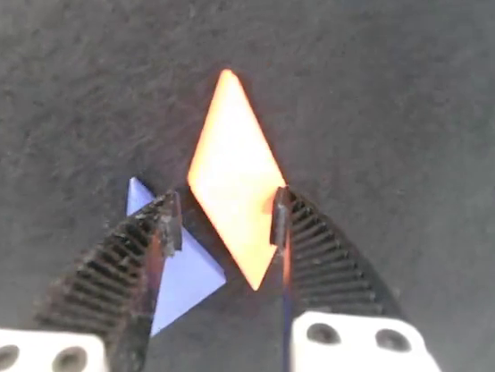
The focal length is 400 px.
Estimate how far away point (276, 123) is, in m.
0.124
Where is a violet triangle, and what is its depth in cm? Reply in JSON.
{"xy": [182, 269], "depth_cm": 13.1}
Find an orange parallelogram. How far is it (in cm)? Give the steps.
Location: (235, 171)
Endpoints: (196, 199), (276, 163)
Size in the image = √((276 − 196)² + (199 − 163)²) = 88 px
Real size ≈ 2.7 cm
Distance from the camera = focal length × real size ÷ size in the image = 400 × 2.7 ÷ 88 = 12.3 cm
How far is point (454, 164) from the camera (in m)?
0.146
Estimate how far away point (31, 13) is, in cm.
9.9
